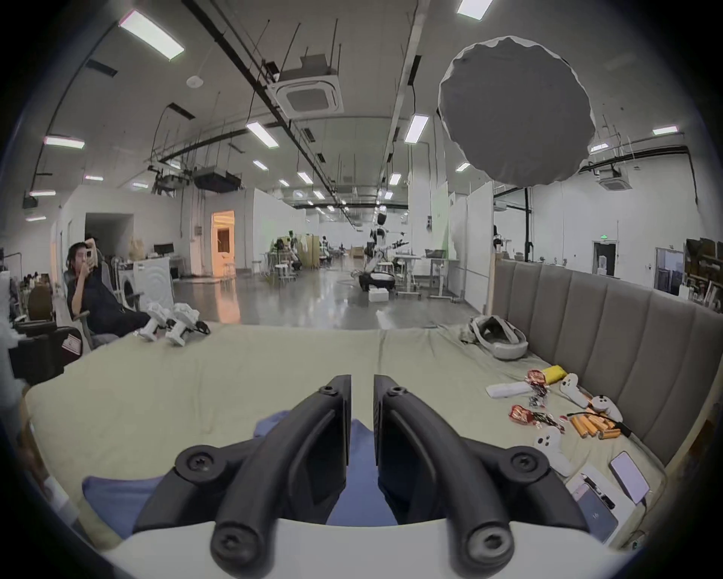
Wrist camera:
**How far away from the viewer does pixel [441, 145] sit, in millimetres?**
5277 millimetres

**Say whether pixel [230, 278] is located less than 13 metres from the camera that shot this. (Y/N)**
Y

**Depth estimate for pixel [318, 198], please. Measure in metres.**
7.177 metres

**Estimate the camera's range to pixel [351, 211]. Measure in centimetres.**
716.5 centimetres

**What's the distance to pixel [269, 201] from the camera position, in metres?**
6.778 metres

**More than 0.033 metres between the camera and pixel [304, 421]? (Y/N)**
Y

